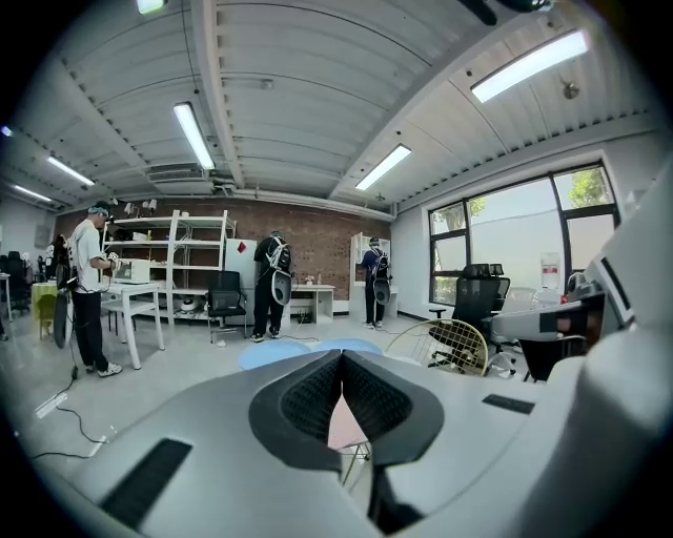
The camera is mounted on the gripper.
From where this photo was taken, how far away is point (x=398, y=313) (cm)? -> 376.5
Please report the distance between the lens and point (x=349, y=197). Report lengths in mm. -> 3557
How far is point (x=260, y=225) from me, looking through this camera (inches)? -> 118.9
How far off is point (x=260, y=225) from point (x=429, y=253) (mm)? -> 3678
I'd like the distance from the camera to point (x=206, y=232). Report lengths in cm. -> 258.3
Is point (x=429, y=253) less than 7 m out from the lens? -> Yep
